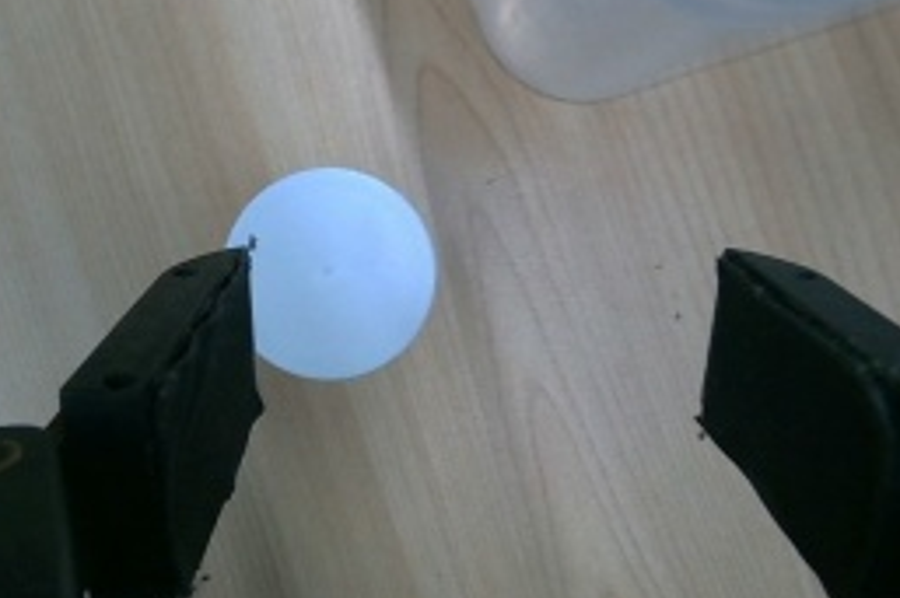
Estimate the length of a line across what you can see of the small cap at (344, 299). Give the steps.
True size ≈ 4.0 cm
Edges: (312, 168), (363, 375)
Size in the image = √((363 - 312)² + (375 - 168)²) = 213 px
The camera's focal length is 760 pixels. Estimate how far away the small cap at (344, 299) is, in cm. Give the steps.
Distance from the camera = focal length × true size / size in the image = 760 × 4.0 / 213 = 14.3 cm
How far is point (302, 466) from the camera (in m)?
0.20
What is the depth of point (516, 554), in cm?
19.9
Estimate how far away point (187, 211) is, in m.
0.19
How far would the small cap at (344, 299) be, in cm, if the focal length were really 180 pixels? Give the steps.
Distance from the camera = focal length × true size / size in the image = 180 × 4.0 / 213 = 3.4 cm
